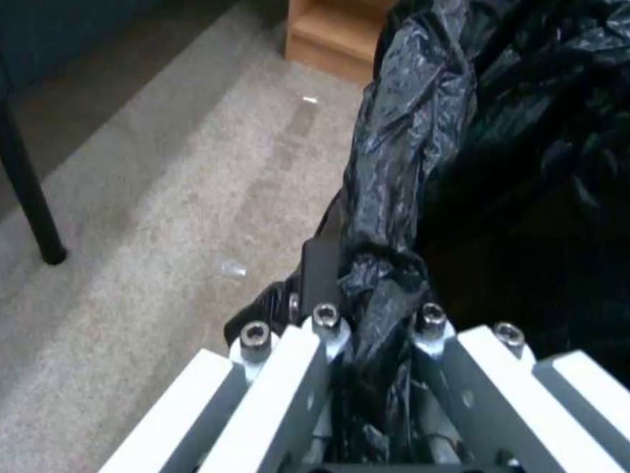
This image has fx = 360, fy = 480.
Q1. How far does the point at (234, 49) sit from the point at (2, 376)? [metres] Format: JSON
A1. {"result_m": 0.718}

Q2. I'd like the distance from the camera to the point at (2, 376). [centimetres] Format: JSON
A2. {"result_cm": 39.9}

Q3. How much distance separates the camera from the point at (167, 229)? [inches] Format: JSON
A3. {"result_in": 21.7}

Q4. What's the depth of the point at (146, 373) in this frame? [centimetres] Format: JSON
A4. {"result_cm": 42.3}

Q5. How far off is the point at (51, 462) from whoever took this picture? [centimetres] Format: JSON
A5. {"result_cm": 36.1}

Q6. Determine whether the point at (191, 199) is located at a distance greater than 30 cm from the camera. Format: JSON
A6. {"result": true}

